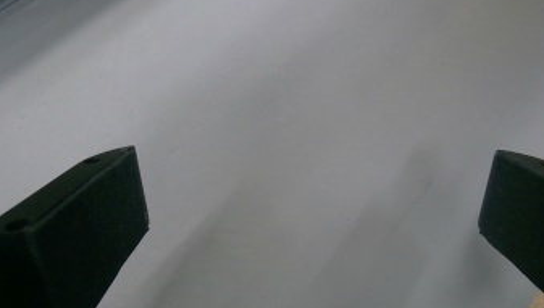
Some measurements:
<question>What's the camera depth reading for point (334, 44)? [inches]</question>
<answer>6.0 in</answer>
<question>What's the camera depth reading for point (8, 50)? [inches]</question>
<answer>6.6 in</answer>
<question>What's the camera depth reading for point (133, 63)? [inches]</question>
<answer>6.2 in</answer>
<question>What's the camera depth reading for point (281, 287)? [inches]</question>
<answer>4.3 in</answer>
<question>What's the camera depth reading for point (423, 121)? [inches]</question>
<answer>5.2 in</answer>
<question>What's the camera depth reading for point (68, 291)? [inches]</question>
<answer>2.5 in</answer>
